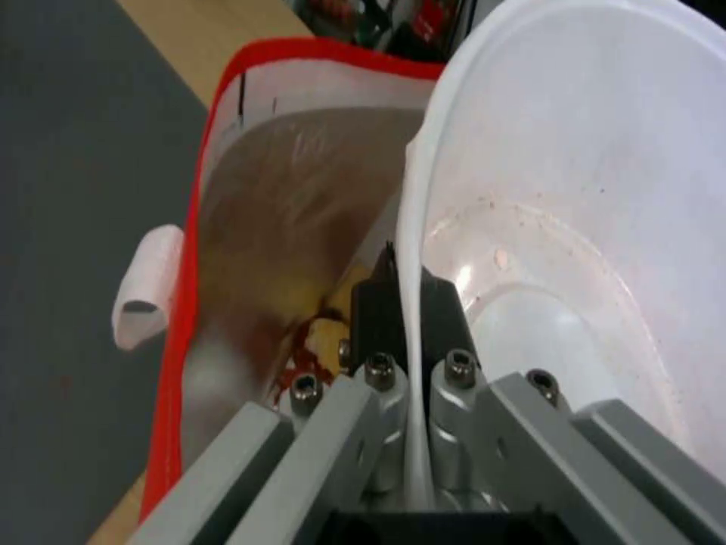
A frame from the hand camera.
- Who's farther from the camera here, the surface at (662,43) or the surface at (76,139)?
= surface at (76,139)
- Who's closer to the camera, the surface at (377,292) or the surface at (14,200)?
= surface at (377,292)
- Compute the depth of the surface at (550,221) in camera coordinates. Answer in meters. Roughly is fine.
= 0.22
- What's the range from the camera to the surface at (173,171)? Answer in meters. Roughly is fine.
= 0.45
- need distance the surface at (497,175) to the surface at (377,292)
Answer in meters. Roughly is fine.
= 0.12
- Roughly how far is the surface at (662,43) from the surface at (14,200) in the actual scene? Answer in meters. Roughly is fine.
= 0.51
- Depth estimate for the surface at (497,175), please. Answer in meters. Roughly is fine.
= 0.21
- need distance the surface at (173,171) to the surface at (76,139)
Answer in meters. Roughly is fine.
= 0.10
